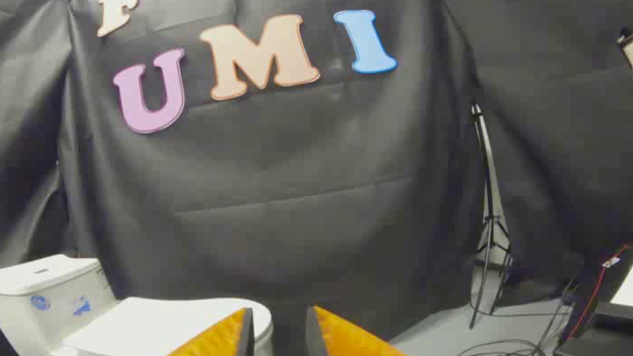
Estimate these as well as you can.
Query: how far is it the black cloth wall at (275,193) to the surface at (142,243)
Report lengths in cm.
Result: 47.6 centimetres
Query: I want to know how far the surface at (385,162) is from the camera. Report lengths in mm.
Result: 847 millimetres
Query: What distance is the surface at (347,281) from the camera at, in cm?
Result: 83.9 centimetres
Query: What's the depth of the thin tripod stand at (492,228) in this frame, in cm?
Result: 97.8 centimetres
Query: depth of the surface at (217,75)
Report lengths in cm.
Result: 81.5 centimetres
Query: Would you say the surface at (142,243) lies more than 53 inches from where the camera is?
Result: no
